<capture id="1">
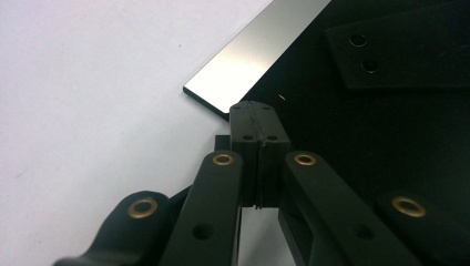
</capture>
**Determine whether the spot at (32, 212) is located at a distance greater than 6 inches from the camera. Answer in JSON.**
{"value": false}

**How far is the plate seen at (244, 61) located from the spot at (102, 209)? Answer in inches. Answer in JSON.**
{"value_in": 3.9}

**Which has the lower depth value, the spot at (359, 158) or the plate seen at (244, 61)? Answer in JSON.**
{"value": "spot at (359, 158)"}

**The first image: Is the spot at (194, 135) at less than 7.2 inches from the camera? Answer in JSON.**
{"value": true}

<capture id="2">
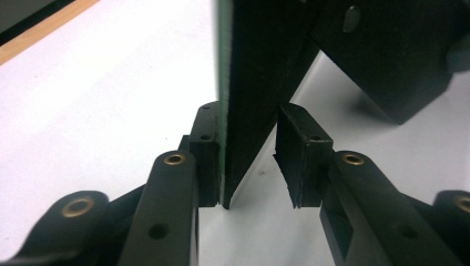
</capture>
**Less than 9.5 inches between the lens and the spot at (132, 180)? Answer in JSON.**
{"value": true}

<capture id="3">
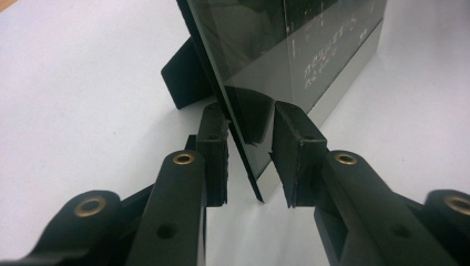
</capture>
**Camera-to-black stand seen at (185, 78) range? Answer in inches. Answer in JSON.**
{"value_in": 6.6}

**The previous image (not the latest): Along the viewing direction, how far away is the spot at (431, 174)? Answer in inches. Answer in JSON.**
{"value_in": 5.3}

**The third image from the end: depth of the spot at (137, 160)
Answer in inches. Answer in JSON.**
{"value_in": 4.4}

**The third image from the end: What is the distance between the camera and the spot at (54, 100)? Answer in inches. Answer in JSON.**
{"value_in": 5.1}

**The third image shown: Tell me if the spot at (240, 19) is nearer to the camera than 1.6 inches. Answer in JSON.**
{"value": false}

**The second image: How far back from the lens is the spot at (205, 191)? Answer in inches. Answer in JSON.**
{"value_in": 3.4}

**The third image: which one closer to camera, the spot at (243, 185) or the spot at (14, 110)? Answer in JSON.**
{"value": "spot at (243, 185)"}

